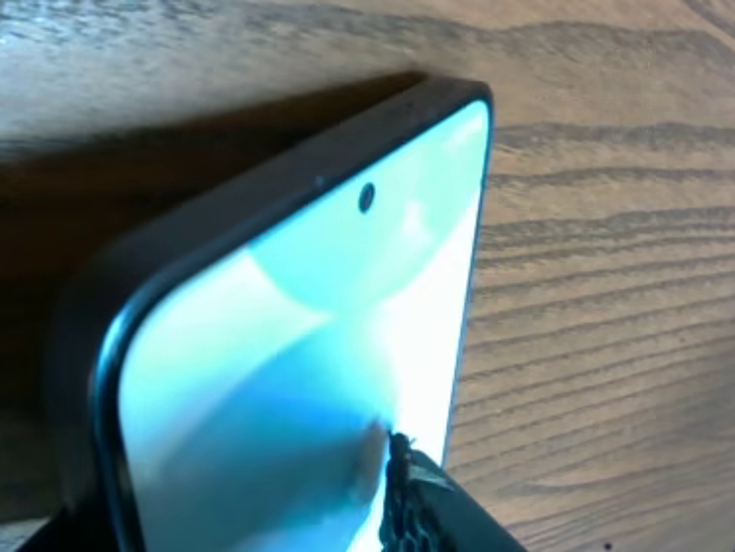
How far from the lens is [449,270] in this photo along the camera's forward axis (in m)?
0.100

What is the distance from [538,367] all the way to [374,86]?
0.093m

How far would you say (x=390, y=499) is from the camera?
10.1cm

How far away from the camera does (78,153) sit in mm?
67

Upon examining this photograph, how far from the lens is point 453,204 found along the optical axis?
0.094 meters

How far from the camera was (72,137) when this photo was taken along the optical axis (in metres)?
0.066

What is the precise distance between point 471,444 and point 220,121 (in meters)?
0.107

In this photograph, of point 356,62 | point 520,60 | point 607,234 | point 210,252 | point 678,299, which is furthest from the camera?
point 678,299

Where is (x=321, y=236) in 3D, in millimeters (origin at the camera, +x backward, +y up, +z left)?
(-70, 4, 5)

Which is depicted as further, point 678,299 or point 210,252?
point 678,299

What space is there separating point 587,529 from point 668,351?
2.91 inches

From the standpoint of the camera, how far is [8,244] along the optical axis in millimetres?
66

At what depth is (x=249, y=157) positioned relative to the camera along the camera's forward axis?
0.268 ft

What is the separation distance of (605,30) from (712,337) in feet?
0.479

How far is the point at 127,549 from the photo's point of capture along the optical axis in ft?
0.203

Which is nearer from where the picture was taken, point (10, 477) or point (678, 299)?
point (10, 477)

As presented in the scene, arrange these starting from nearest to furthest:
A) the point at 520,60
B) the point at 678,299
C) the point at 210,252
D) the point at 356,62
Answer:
the point at 210,252 < the point at 356,62 < the point at 520,60 < the point at 678,299

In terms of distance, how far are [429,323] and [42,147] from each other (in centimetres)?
6.0

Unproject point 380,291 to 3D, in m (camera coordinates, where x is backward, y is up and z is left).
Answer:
(-0.084, -0.002, -0.001)

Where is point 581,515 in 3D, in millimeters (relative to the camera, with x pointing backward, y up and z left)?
(-229, -80, -71)

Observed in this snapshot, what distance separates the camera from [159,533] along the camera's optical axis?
0.064 meters

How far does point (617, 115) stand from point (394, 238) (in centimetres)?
7.3

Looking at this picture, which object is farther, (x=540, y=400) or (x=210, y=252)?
(x=540, y=400)
